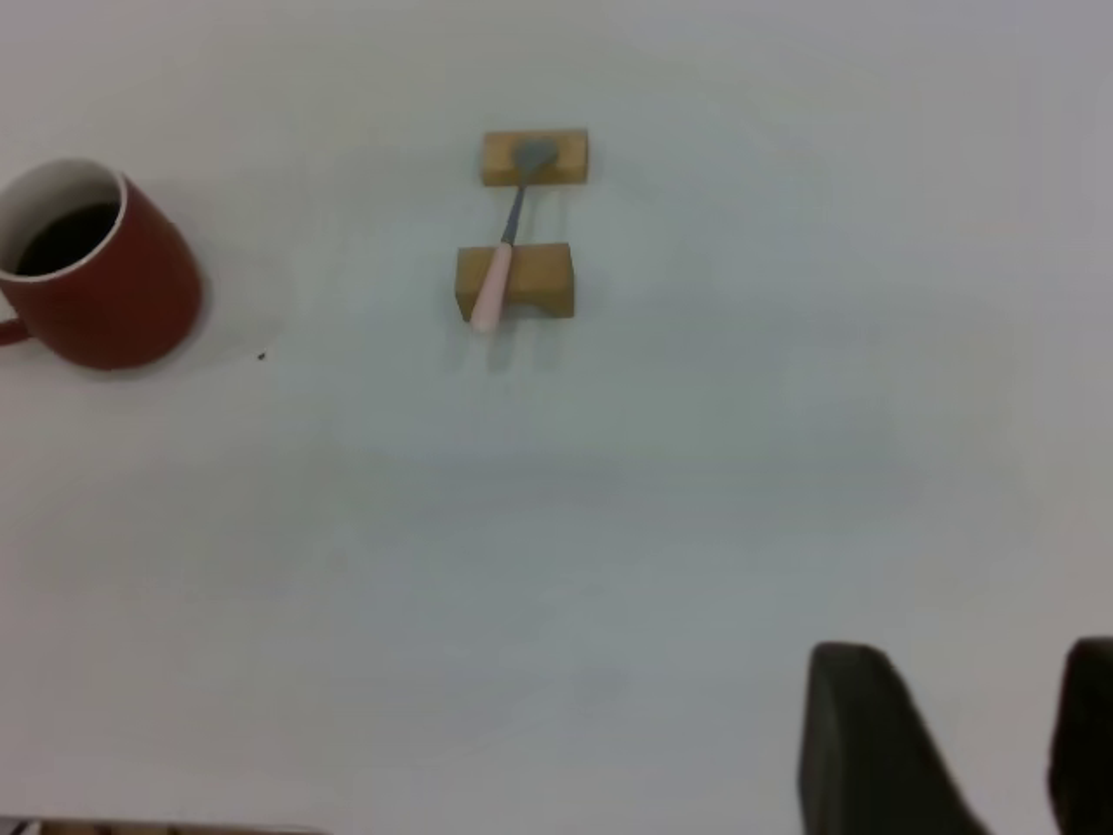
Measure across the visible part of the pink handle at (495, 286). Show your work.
Physical size ≈ 4.9 cm
Opposite edges: (481, 330), (509, 246)
Size in the image = sqrt((509 - 481)^2 + (330 - 246)^2) = 89 px
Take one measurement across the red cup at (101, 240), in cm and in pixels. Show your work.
Physical size ≈ 10.6 cm
Opposite edges: (101, 166), (101, 367)
Size in the image = 367 - 166 = 201 px
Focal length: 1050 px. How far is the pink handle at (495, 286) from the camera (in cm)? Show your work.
Distance from the camera = focal length * physical size / size in the image = 1050 * 4.9 / 89 = 57.8 cm
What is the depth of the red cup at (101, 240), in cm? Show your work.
Distance from the camera = focal length * physical size / size in the image = 1050 * 10.6 / 201 = 55.4 cm
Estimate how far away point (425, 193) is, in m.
0.627
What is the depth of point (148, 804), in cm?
48.1
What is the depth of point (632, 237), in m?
0.600
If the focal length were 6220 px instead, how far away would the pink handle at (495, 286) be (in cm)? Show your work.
Distance from the camera = focal length * physical size / size in the image = 6220 * 4.9 / 89 = 342.4 cm
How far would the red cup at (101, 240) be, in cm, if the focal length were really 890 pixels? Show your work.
Distance from the camera = focal length * physical size / size in the image = 890 * 10.6 / 201 = 46.9 cm
